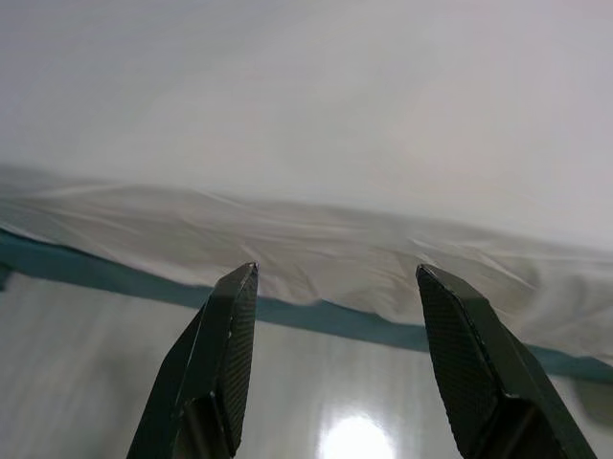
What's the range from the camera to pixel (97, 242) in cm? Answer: About 54.1cm
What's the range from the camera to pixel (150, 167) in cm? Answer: About 42.8cm
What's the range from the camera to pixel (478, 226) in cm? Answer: About 36.6cm
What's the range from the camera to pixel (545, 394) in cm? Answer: About 6.6cm
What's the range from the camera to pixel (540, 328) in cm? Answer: About 44.7cm
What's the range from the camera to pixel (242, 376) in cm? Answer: About 8.6cm
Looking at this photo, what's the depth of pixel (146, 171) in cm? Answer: About 42.6cm
